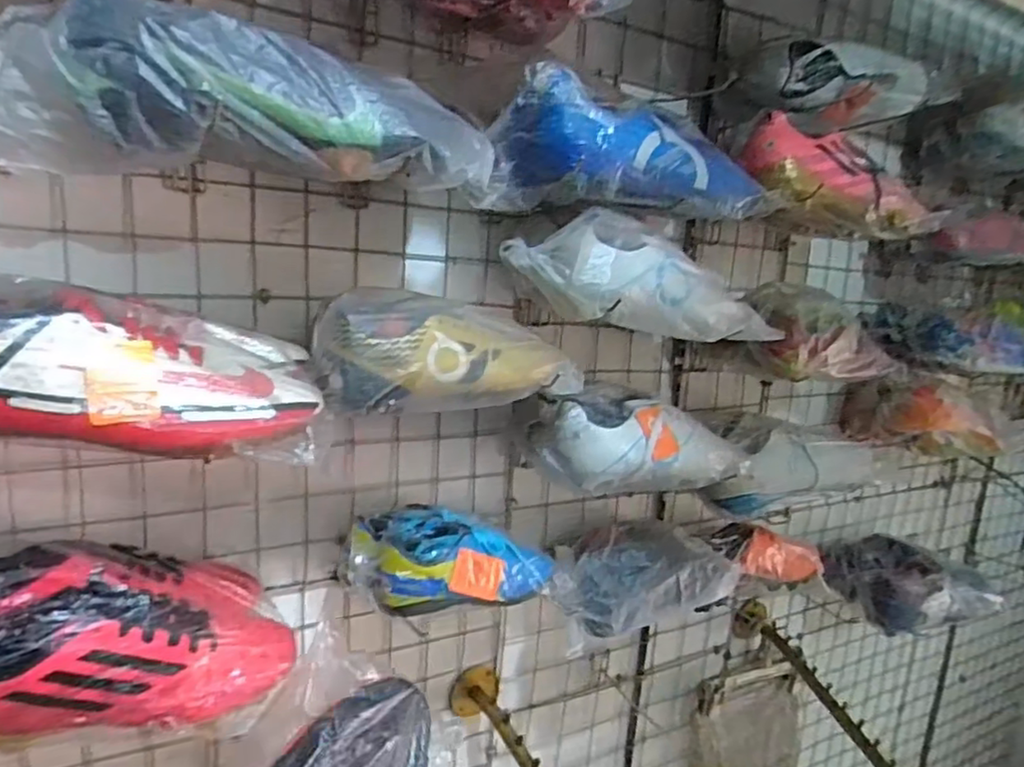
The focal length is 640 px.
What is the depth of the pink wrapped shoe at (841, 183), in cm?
75.8
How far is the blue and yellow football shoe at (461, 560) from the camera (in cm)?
66.3
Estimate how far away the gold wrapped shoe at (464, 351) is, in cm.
58.2
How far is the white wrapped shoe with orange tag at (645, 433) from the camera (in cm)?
70.0
